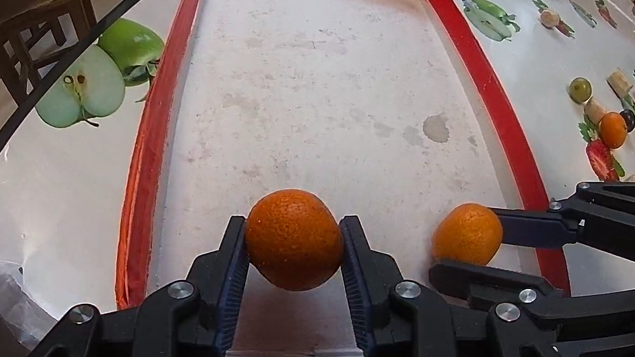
(1) Looking at the orange at (293, 235), how wide is it? Answer in a sentence.
Solution: I'd put it at 0.030 m.
(2) Which has the lower depth value, the shallow red-rimmed white tray at (332, 72) or the orange at (293, 235)? Tell me briefly.
Solution: The orange, by the look of it.
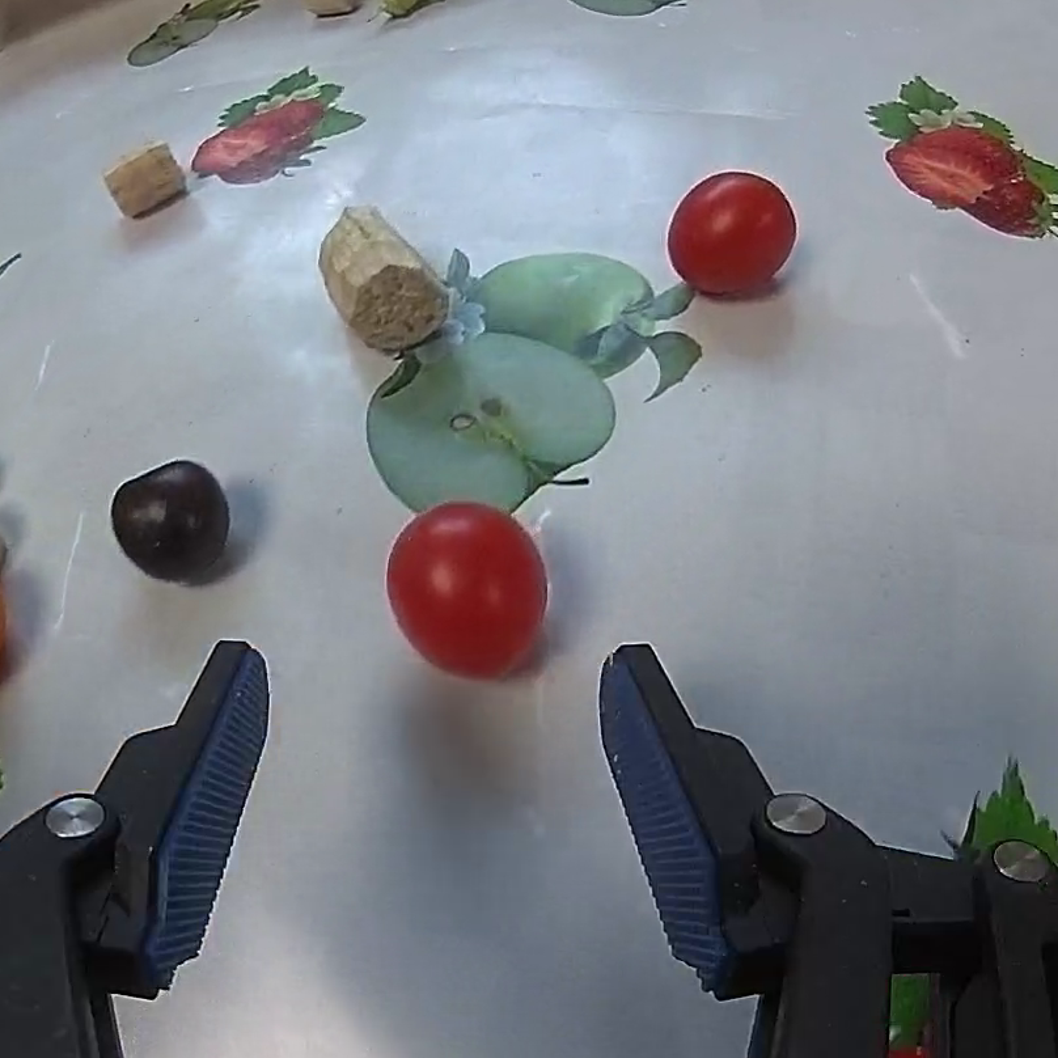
(3) Looking at the red tomato at (462, 566), how wide is it? Answer in a sentence.
Solution: I'd put it at 0.029 m.
